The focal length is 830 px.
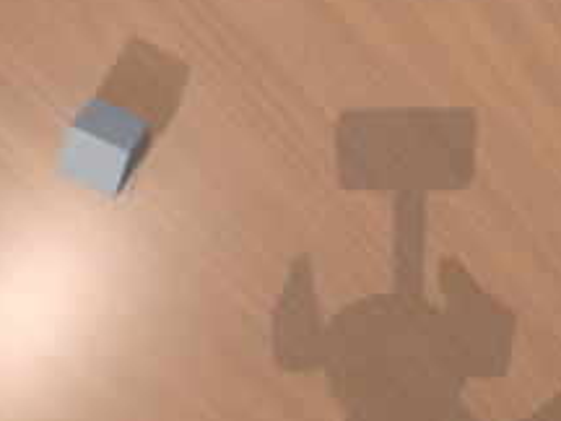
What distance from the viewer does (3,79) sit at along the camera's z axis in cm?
44.6

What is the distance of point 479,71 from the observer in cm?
38.4

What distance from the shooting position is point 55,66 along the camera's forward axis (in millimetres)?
434

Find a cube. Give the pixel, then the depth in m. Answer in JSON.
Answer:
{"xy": [102, 146], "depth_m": 0.416}

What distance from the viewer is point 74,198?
0.480m

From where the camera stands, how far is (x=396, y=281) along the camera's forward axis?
1.515ft

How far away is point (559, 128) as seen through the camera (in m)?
0.390

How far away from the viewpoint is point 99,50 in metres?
0.423

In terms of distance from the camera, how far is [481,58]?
1.247ft
